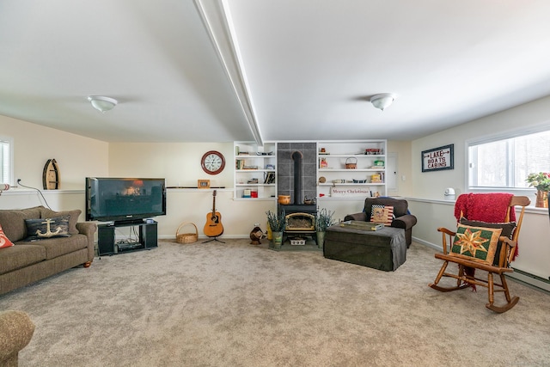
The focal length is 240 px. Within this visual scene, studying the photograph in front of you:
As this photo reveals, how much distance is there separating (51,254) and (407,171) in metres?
6.13

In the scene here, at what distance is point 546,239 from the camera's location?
2.66 metres

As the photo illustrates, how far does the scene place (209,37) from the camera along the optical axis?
4.60 feet

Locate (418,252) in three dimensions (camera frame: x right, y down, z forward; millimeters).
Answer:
(2349, 1129, 4004)

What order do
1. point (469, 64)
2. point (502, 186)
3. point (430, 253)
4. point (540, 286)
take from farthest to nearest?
point (430, 253), point (502, 186), point (540, 286), point (469, 64)

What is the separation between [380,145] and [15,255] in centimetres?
585

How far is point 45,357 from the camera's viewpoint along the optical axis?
5.25 ft

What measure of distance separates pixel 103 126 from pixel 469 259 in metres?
5.22

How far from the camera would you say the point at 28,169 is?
3.70 m

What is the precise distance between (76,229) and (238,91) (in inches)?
124

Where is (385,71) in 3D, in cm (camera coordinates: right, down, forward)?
(95, -96, 210)

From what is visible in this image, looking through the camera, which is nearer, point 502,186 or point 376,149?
point 502,186

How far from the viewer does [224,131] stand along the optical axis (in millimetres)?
4266

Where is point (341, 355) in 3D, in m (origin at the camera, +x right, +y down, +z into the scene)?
(0.44, 1.13, 1.61)

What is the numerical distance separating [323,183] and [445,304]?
3.18m

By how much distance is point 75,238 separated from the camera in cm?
319

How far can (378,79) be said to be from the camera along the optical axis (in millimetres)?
2252

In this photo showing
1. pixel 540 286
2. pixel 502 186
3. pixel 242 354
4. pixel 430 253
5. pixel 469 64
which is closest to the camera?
pixel 242 354

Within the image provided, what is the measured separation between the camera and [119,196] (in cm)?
428

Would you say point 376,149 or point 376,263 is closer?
point 376,263

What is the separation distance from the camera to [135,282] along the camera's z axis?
284 cm

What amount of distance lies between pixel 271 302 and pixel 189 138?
371 cm

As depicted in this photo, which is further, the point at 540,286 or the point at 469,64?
the point at 540,286
